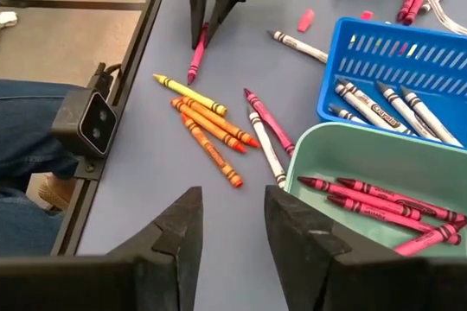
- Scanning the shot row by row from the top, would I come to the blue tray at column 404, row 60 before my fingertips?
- yes
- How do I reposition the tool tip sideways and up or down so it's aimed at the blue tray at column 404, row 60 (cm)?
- right: 16.5 cm and up: 4.8 cm
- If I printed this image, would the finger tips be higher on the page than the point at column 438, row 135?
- no
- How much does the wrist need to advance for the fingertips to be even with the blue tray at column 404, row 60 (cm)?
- roughly 17.1 cm
